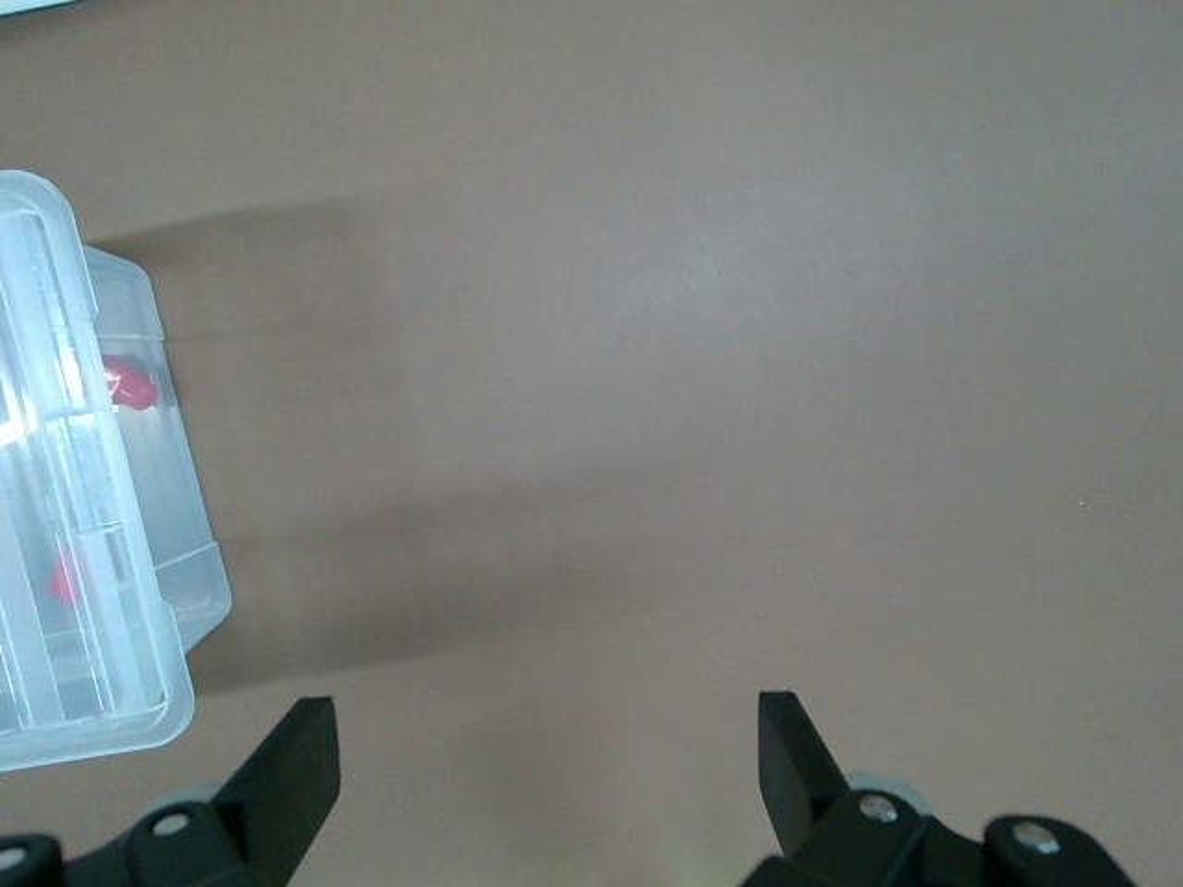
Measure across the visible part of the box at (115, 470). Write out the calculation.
Physical size: about 39.3 cm
Endpoints: (115, 257), (115, 751)
Size in the image = 751 - 257 = 494 px
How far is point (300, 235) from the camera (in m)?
0.625
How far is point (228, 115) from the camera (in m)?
0.614
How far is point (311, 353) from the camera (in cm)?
63.7
